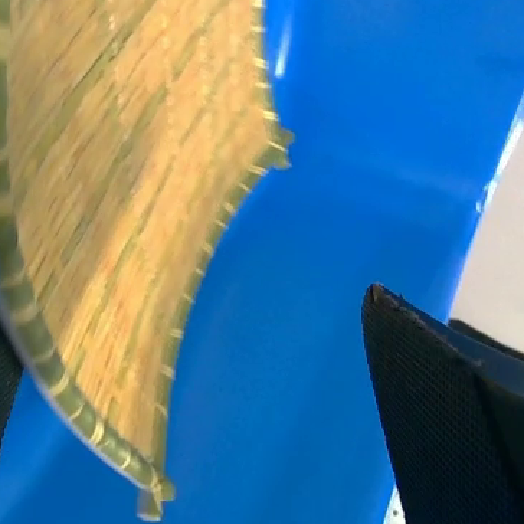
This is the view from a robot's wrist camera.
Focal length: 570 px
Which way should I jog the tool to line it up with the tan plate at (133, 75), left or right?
left

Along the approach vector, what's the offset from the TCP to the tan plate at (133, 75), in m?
0.065 m

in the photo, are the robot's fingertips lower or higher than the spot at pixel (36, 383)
higher

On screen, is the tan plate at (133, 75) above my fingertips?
yes

